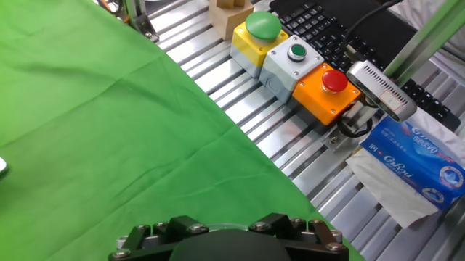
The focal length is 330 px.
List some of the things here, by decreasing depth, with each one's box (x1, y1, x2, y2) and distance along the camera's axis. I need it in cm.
black keyboard: [279, 2, 461, 131]; 64.7 cm
wooden block: [209, 0, 254, 40]; 59.2 cm
yellow push button box: [230, 12, 288, 78]; 53.5 cm
orange push button box: [292, 63, 360, 126]; 51.7 cm
green cloth: [0, 0, 323, 261]; 50.1 cm
blue tissue pack: [360, 117, 465, 210]; 46.3 cm

